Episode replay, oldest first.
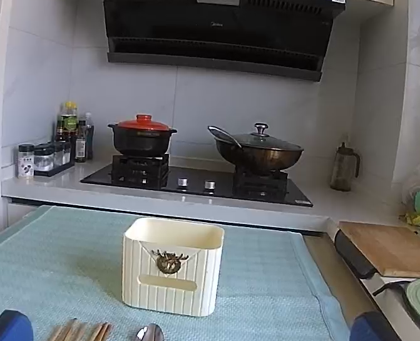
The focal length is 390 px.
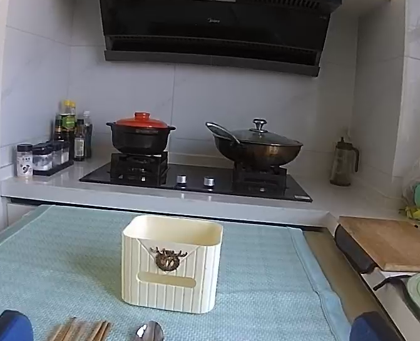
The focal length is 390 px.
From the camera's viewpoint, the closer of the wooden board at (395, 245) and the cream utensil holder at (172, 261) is the cream utensil holder.
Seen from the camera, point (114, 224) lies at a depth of 98.2 cm.
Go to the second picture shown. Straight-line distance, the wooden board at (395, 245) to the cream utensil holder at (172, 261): 50.5 cm.
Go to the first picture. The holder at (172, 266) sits 58.5 cm from the camera.
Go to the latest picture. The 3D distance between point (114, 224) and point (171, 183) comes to 31.3 cm.
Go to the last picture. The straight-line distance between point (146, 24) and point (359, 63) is 87.9 cm.
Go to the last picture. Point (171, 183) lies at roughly 125.1 cm from the camera.
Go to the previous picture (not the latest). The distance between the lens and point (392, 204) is 114.5 cm.
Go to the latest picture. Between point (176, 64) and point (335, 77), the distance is 67.5 cm.
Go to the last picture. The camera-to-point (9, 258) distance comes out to 70.4 cm.
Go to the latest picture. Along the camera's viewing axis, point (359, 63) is 149.5 cm out.
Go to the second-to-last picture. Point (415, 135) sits 110.5 cm from the camera.
